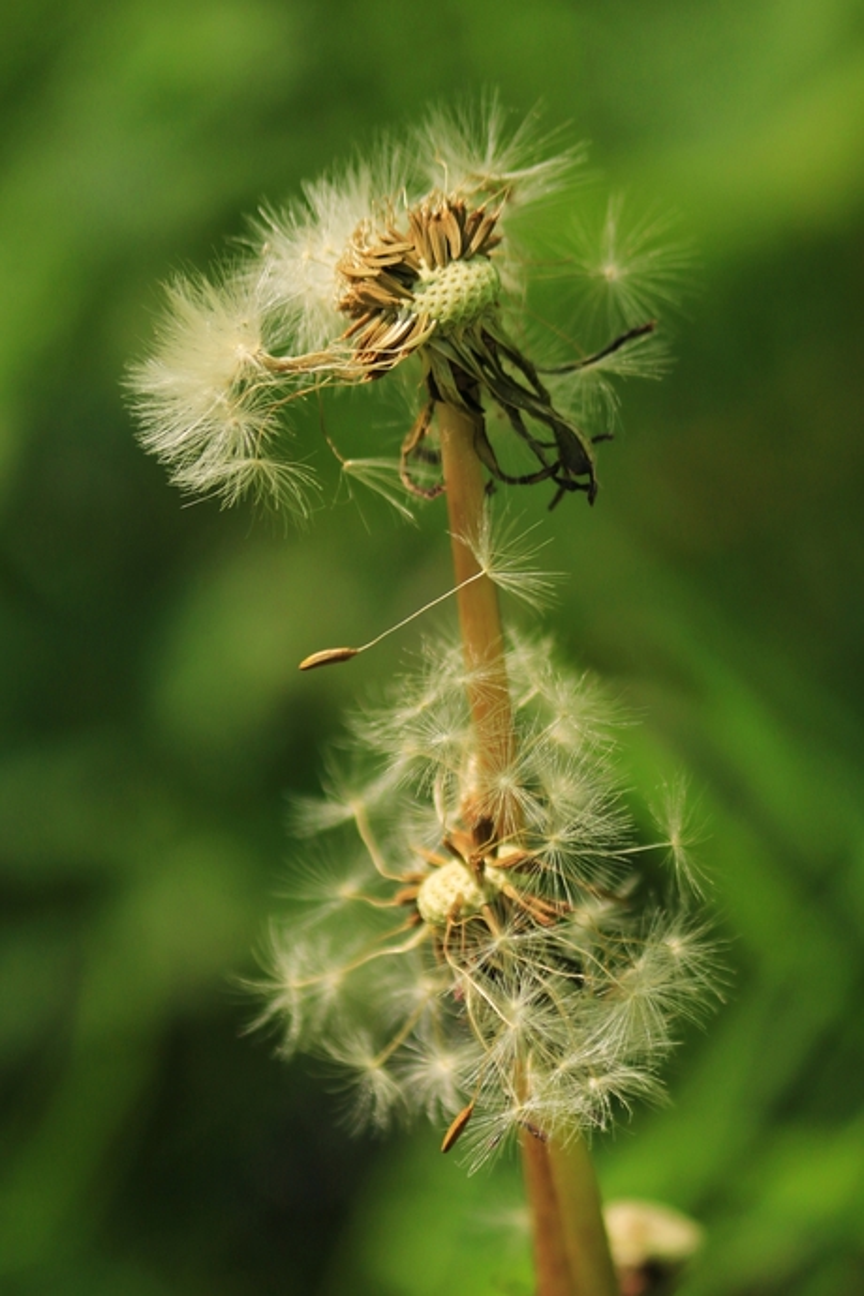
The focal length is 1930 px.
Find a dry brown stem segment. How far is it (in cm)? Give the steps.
Pixel: (478, 620)
Opposite edges: (451, 406), (500, 838)
Apparent size = √((500 − 451)² + (838 − 406)²) = 435 px
Physical size ≈ 2.7 cm
Distance = focal length × physical size ÷ apparent size = 1930 × 2.7 ÷ 435 = 12.0 cm
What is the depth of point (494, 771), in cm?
12.4
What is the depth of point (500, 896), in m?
0.12
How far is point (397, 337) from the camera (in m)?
0.12
